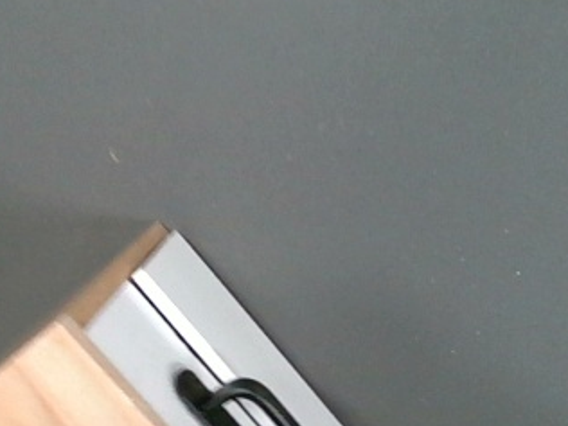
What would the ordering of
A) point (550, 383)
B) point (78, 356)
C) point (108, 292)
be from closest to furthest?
point (78, 356), point (108, 292), point (550, 383)

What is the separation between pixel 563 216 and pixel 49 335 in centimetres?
35.2

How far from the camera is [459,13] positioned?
0.469 meters

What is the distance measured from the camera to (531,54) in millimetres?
472

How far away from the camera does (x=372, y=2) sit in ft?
1.543

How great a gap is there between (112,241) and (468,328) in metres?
0.267

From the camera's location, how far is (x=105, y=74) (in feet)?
1.597

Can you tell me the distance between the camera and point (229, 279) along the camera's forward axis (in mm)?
511

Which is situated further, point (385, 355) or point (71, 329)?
point (385, 355)

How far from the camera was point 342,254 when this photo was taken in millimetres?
504

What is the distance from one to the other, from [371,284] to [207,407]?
0.189 m

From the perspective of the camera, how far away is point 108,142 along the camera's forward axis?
496mm

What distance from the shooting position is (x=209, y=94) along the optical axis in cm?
48.6

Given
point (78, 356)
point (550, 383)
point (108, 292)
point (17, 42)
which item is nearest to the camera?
point (78, 356)

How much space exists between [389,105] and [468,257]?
0.119 metres

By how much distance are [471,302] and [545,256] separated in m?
0.058

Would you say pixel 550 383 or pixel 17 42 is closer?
pixel 17 42

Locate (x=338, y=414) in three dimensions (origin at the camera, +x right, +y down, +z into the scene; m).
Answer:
(0.042, 0.155, 0.528)

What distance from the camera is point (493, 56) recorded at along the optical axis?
47.3 cm

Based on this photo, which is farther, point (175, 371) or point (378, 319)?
point (378, 319)

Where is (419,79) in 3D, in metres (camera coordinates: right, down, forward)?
(0.087, -0.085, 0.479)

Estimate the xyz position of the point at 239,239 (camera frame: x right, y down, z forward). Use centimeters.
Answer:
(-3.2, 2.0, 50.5)

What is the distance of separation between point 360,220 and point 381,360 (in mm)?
108
